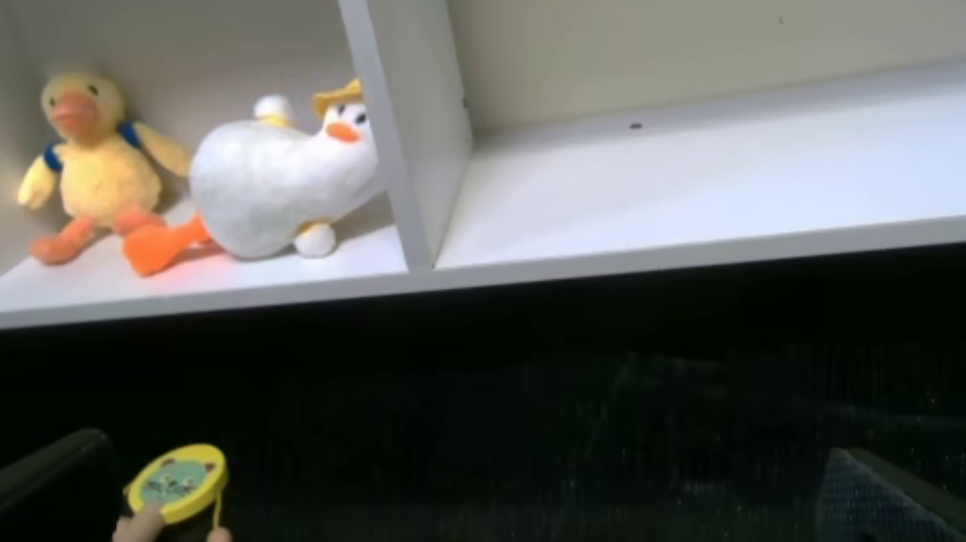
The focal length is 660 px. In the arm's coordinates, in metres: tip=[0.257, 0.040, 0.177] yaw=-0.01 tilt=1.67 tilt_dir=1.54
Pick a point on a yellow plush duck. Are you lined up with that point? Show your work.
Yellow plush duck: pixel (91, 161)
Going straight down, the gripper lands: below the image
Offset right in the image ≈ -0.257 m
Offset up in the image ≈ 0.308 m
Image right, in the arm's axes = (cos(yaw), sin(yaw)) = (cos(-0.01), sin(-0.01)) = (1.000, -0.010)
Image up, in the arm's axes = (-sin(yaw), cos(yaw)) = (0.010, 1.000)
Move = offset right × image right + offset up × image up = -0.257 × (1.000, -0.010) + 0.308 × (0.010, 1.000) = (-0.254, 0.311) m
Target = tip + move = (0.257, 0.040) + (-0.254, 0.311) = (0.003, 0.351) m
Length of the move = √((-0.254)² + 0.311²) = 0.402 m
Lined up (within 0.02 m)? 0.402 ≥ 0.02, so no
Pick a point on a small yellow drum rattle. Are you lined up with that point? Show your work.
Small yellow drum rattle: pixel (169, 496)
Going straight down, the gripper lands: below the image
Offset right in the image ≈ -0.181 m
Offset up in the image ≈ 0.140 m
Image right, in the arm's axes = (cos(yaw), sin(yaw)) = (cos(-0.01), sin(-0.01)) = (1.000, -0.010)
Image up, in the arm's axes = (-sin(yaw), cos(yaw)) = (0.010, 1.000)
Move = offset right × image right + offset up × image up = -0.181 × (1.000, -0.010) + 0.140 × (0.010, 1.000) = (-0.180, 0.142) m
Target = tip + move = (0.257, 0.040) + (-0.180, 0.142) = (0.077, 0.182) m
Length of the move = √((-0.180)² + 0.142²) = 0.229 m
Lined up (within 0.02 m)? 0.229 ≥ 0.02, so no
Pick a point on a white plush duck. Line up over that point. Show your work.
White plush duck: pixel (282, 181)
Going straight down, the gripper lands: below the image
Offset right in the image ≈ -0.107 m
Offset up in the image ≈ 0.234 m
Image right, in the arm's axes = (cos(yaw), sin(yaw)) = (cos(-0.01), sin(-0.01)) = (1.000, -0.010)
Image up, in the arm's axes = (-sin(yaw), cos(yaw)) = (0.010, 1.000)
Move = offset right × image right + offset up × image up = -0.107 × (1.000, -0.010) + 0.234 × (0.010, 1.000) = (-0.105, 0.235) m
Target = tip + move = (0.257, 0.040) + (-0.105, 0.235) = (0.152, 0.275) m
Length of the move = √((-0.105)² + 0.235²) = 0.257 m
Lined up already (within 0.02 m)? 0.257 ≥ 0.02, so no
